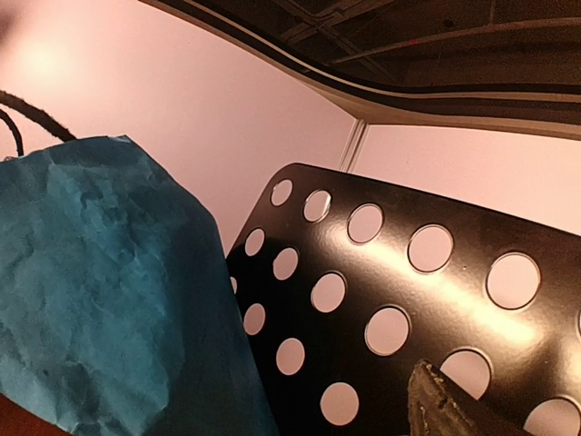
I'd like the distance from the camera to the spot at (515,111). A rough figure will do.
Answer: The spot at (515,111) sits about 206 cm away.
Give me the range from the camera to the spot at (244,191). A rough figure will do.
Answer: Roughly 70 cm.
Farther one, the spot at (491,143) or the spot at (524,52)?
Answer: The spot at (524,52) is further away.
